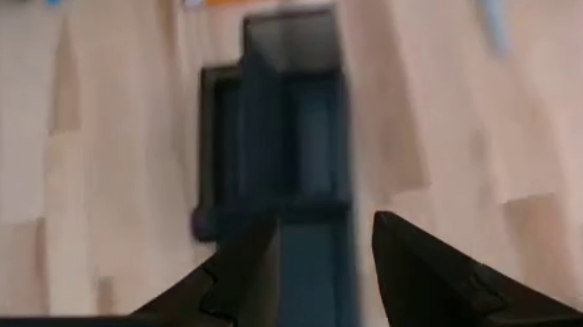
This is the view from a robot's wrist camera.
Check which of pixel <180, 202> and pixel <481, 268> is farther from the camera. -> pixel <180, 202>
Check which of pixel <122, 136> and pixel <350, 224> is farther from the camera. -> pixel <122, 136>
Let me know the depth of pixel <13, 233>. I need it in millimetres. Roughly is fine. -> 356
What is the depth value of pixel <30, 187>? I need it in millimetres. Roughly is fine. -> 360
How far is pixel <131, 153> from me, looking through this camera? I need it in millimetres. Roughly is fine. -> 347
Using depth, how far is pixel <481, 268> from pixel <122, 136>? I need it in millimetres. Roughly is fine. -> 329
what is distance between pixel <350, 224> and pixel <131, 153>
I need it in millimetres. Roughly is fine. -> 185
